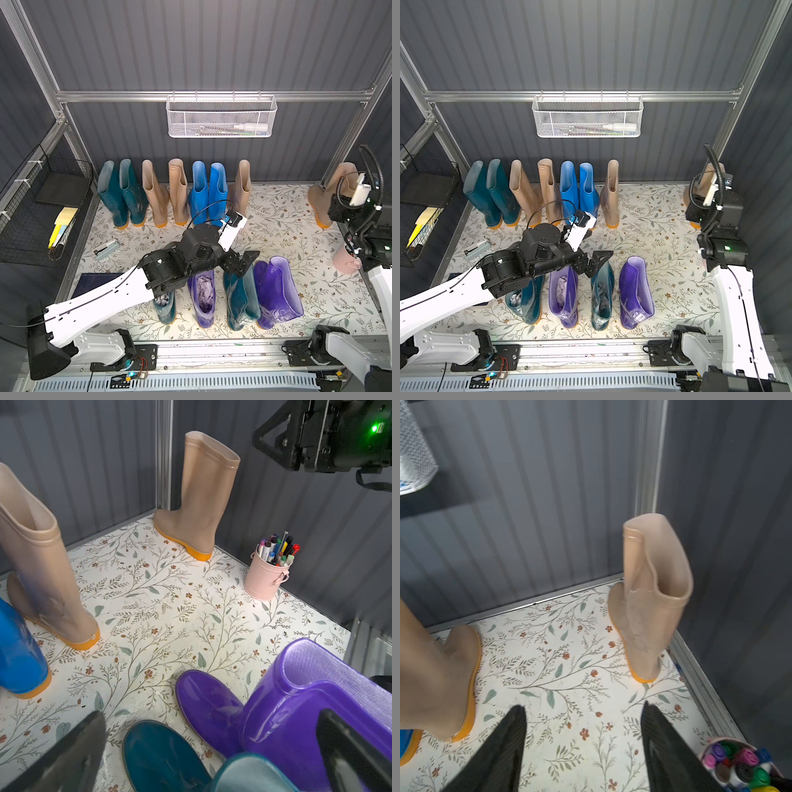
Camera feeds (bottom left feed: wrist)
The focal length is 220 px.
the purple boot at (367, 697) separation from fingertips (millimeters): 150
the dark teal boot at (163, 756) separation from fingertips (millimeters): 263
